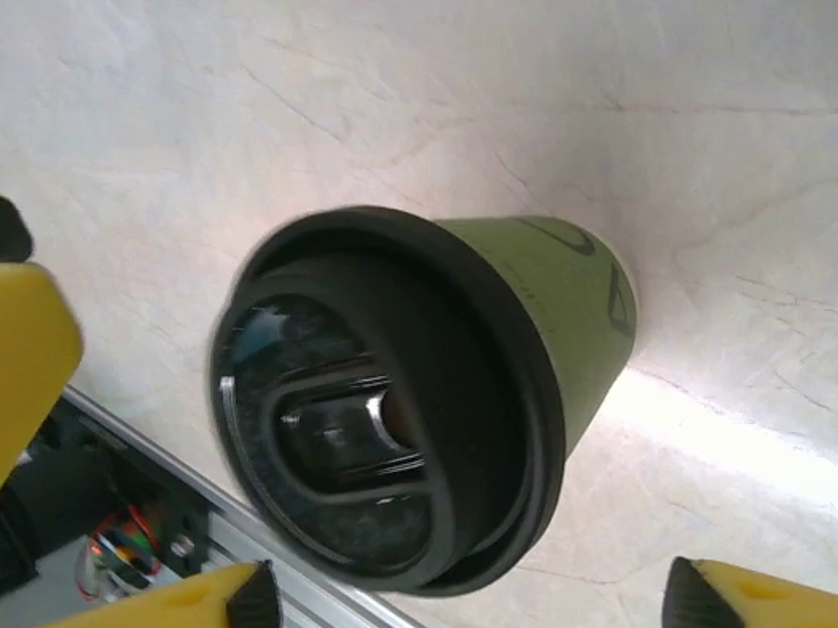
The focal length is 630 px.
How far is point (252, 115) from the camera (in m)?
0.272
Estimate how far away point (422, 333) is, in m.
0.107
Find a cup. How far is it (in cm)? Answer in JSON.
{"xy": [405, 388], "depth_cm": 10.1}
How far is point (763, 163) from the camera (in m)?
0.178
